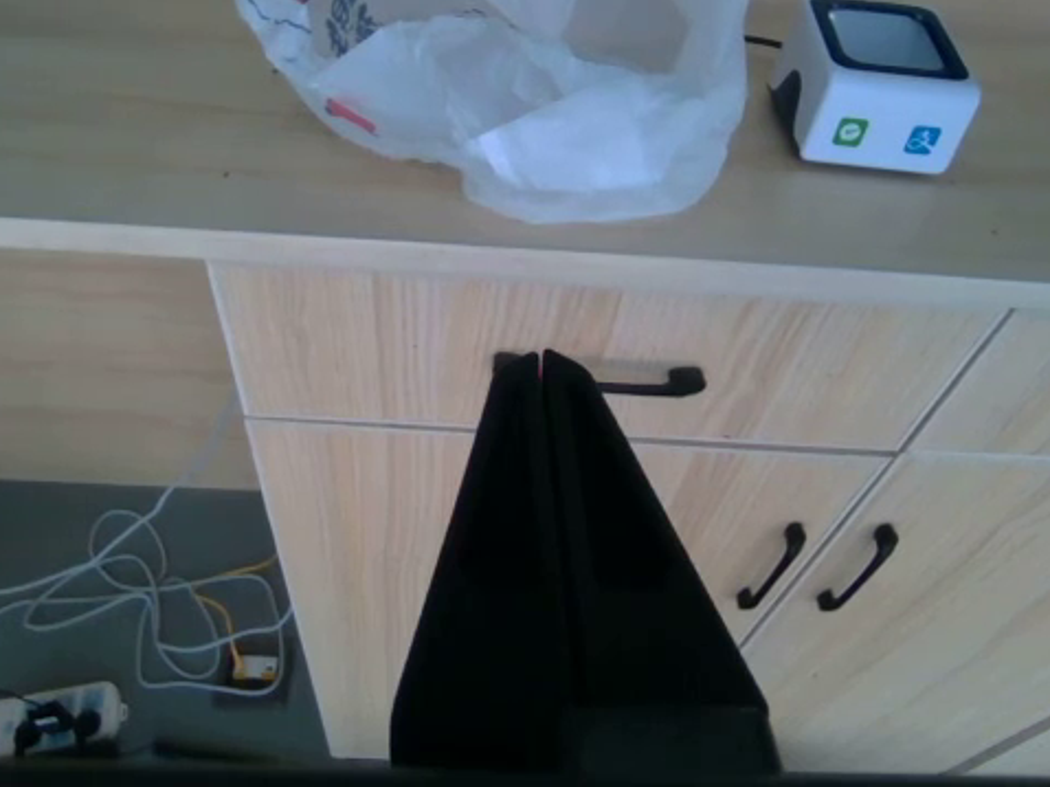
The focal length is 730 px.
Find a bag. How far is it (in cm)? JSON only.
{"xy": [561, 93], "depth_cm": 29.5}
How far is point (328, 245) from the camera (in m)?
0.37
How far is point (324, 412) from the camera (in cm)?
47.0
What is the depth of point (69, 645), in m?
1.14
